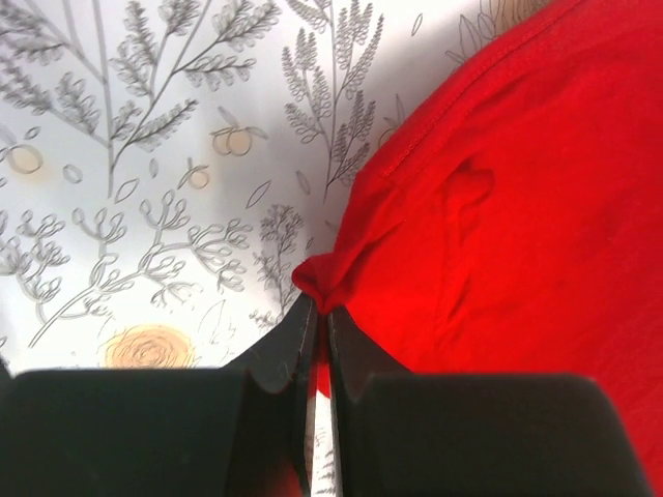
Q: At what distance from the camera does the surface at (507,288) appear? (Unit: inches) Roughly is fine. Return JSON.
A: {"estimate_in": 8}
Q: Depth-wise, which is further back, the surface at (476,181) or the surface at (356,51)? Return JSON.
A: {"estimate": "surface at (476,181)"}
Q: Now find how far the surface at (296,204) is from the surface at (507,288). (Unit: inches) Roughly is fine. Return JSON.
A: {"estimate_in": 4}
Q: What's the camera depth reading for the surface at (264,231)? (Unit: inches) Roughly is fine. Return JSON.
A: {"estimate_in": 7}
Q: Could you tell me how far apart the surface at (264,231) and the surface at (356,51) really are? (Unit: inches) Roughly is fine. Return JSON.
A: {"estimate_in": 3}
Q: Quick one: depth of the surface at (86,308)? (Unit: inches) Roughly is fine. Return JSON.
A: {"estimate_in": 6}
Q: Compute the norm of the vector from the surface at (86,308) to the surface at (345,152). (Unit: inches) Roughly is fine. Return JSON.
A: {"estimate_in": 5}
